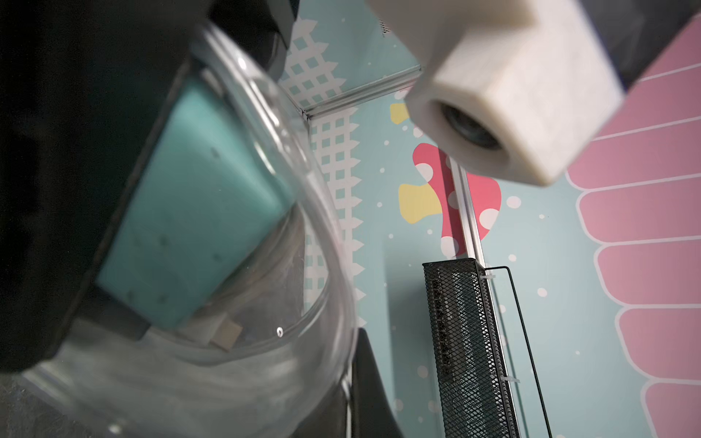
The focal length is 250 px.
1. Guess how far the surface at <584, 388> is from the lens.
approx. 16.7 inches
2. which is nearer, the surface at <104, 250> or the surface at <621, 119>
the surface at <104, 250>
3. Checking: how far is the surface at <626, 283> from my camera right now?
approx. 17.4 inches
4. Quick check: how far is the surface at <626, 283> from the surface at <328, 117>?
approx. 32.3 inches
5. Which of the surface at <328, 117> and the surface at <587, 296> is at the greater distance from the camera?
the surface at <328, 117>
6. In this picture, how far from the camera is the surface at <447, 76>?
approx. 1.9 inches
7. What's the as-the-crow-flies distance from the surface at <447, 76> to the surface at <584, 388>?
approx. 24.7 inches
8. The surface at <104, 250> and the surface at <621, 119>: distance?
approx. 31.9 inches
